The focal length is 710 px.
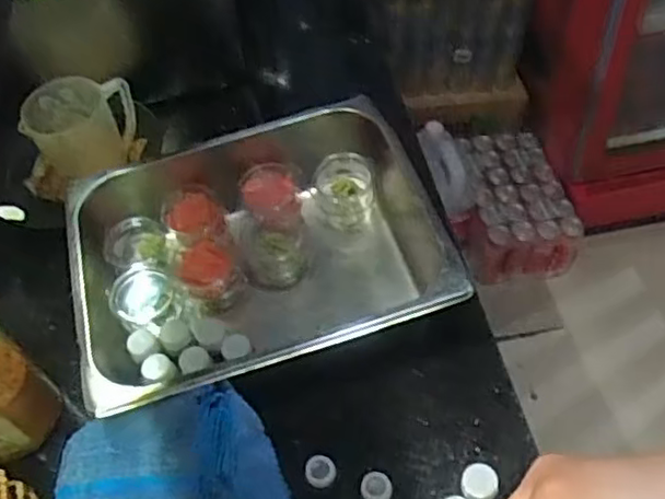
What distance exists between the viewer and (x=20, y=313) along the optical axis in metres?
1.044

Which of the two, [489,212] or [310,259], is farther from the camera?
[489,212]

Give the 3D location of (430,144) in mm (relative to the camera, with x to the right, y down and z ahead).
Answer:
(228, -244, 1658)

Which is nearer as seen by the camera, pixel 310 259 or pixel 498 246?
pixel 310 259

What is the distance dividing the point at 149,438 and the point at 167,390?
1.78 inches

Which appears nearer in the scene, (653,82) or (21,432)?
(21,432)

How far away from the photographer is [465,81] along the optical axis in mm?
1738

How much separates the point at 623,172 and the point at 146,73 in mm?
1213

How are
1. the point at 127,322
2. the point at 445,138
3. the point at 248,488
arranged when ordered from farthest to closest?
the point at 445,138
the point at 127,322
the point at 248,488

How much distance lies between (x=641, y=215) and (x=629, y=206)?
51 millimetres

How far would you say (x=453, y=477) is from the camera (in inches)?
22.92

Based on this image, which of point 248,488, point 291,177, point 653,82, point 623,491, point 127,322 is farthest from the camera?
point 653,82

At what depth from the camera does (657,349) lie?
5.235ft

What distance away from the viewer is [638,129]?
5.311 feet

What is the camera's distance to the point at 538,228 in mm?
1636

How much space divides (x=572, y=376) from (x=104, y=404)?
4.130ft

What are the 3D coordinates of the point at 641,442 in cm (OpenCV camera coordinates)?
(65.2, 40.8, 150.1)

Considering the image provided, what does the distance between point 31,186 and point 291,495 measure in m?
0.492

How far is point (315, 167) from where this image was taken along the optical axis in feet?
2.537

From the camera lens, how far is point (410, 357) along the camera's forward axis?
63.2 centimetres

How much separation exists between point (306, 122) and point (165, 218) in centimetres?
17.5

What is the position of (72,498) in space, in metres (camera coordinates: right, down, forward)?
(-0.207, 0.198, 0.567)

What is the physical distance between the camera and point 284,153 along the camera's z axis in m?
0.762
